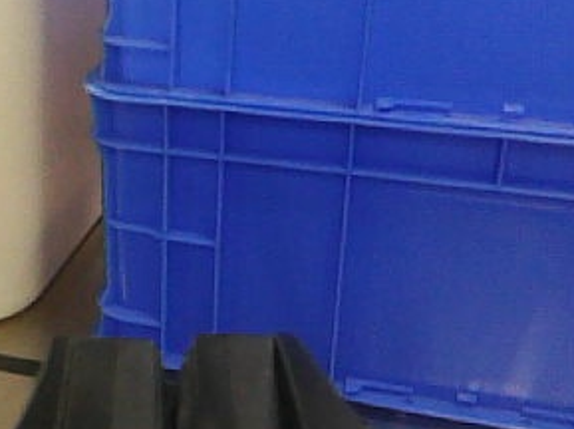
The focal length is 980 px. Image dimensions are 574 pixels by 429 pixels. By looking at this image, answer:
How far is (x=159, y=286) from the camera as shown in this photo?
1.772 feet

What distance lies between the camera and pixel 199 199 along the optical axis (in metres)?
0.514

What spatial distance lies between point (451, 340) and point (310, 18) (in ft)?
0.596

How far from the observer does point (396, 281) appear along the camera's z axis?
0.514 meters

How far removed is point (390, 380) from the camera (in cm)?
53.9

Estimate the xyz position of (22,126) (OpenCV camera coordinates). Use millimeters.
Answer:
(-147, -49, 535)

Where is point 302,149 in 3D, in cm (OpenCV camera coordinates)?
(0.8, -3.2, 49.1)

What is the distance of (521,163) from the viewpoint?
0.476 meters

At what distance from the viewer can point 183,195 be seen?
1.686 ft

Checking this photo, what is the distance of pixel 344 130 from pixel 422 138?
3.6cm

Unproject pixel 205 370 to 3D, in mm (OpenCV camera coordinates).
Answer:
(-9, 17, 109)

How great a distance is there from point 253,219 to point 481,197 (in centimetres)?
11.3

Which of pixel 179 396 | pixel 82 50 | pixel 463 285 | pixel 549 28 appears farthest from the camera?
pixel 82 50

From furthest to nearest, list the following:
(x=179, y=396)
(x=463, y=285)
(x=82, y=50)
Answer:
(x=82, y=50), (x=463, y=285), (x=179, y=396)

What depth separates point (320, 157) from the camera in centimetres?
49.2

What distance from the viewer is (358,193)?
497mm

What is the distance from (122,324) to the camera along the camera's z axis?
54.9 cm

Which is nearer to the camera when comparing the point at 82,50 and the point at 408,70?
the point at 408,70

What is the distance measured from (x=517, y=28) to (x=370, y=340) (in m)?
0.179

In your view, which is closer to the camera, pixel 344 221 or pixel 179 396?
pixel 179 396

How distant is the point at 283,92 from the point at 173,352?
164 mm

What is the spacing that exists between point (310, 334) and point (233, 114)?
0.421ft
